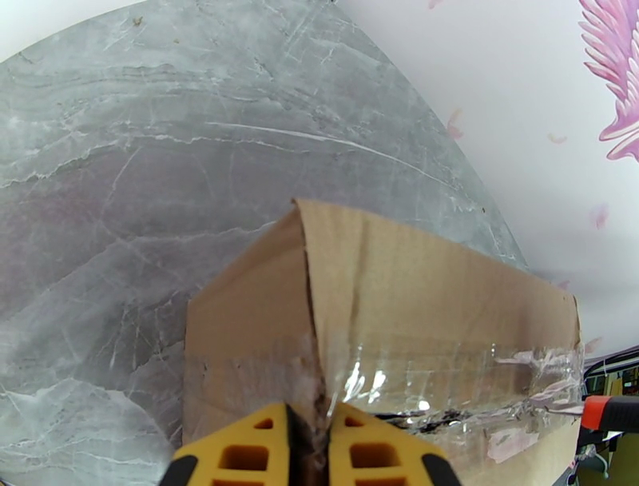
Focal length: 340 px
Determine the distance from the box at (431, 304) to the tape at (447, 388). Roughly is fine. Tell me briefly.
~34 mm
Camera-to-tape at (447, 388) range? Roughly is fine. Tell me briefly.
I'd estimate 107 mm.
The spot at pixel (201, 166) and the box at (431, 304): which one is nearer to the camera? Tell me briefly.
The box at (431, 304), it seems.
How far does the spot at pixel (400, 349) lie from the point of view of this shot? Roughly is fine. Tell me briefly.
Close to 97 mm.
